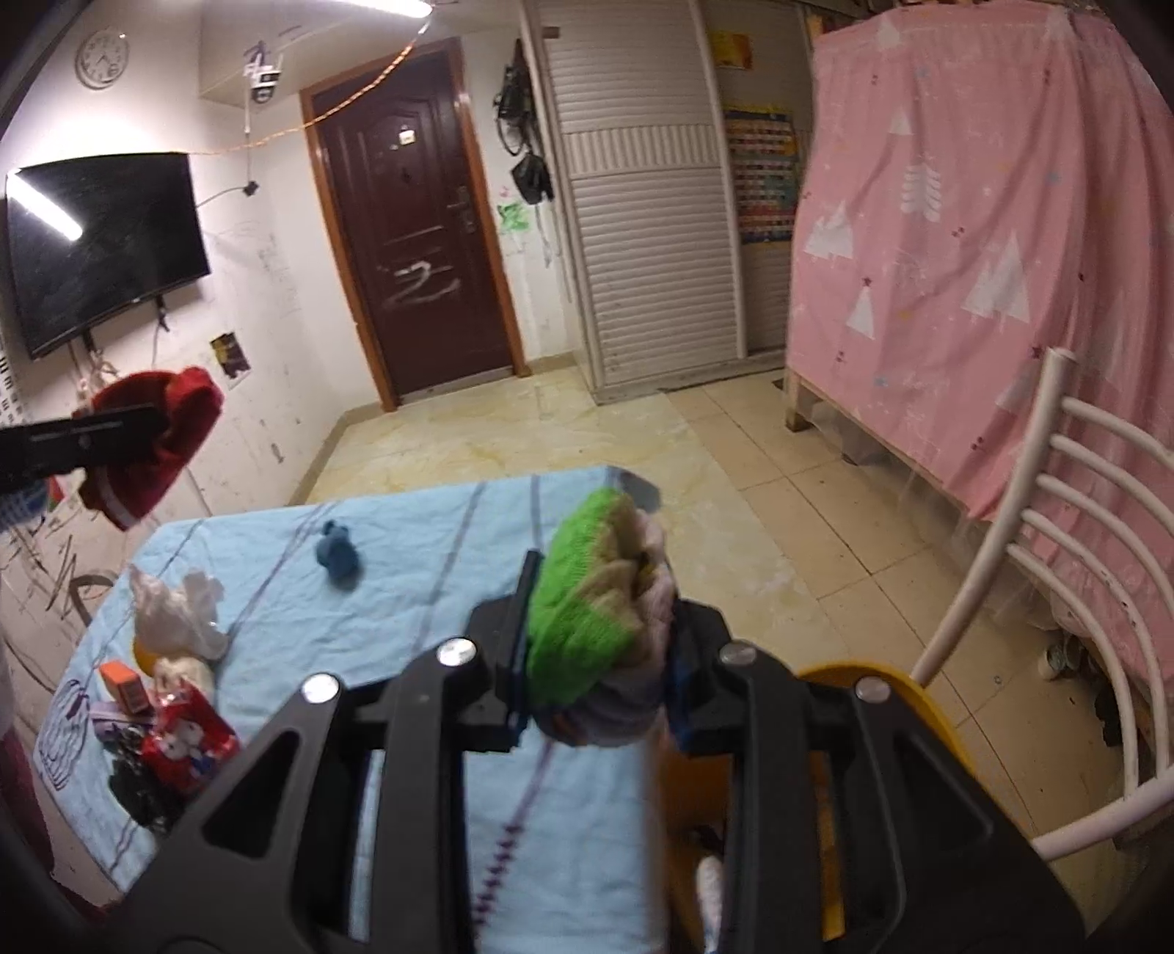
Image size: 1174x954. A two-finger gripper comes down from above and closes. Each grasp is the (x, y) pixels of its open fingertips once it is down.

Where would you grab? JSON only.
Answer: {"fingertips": [[321, 589], [361, 525]]}

